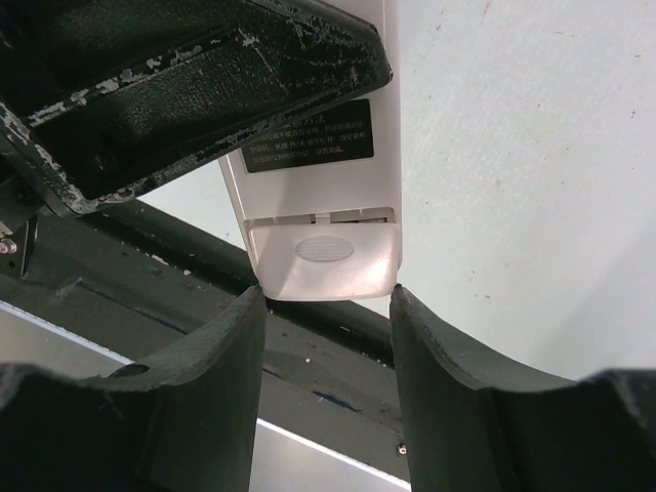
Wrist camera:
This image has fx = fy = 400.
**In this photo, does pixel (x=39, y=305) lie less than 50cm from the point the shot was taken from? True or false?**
True

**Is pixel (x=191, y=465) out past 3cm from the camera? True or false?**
True

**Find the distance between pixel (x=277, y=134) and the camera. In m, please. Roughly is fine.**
Maybe 0.12m.

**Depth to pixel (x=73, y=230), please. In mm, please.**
About 337mm from the camera.

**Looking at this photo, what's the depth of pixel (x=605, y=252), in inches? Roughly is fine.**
Looks like 11in.

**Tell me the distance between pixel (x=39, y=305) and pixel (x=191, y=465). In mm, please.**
Approximately 392mm.

